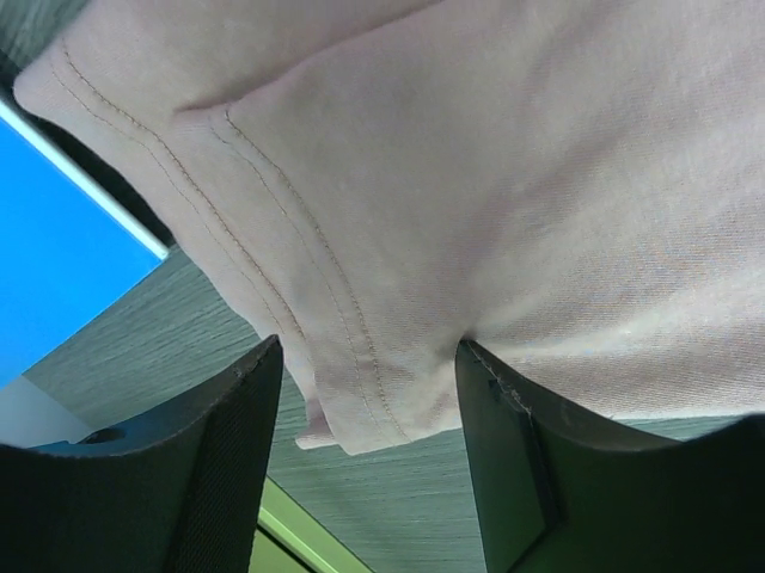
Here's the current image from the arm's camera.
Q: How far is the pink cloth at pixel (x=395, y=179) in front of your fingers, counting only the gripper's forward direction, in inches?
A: Looks like 1.0 in.
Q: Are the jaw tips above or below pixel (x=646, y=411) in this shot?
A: In the shot, the jaw tips are above pixel (x=646, y=411).
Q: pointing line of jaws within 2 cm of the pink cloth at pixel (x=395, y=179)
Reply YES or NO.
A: NO
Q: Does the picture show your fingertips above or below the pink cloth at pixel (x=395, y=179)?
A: In the picture, the fingertips are below the pink cloth at pixel (x=395, y=179).
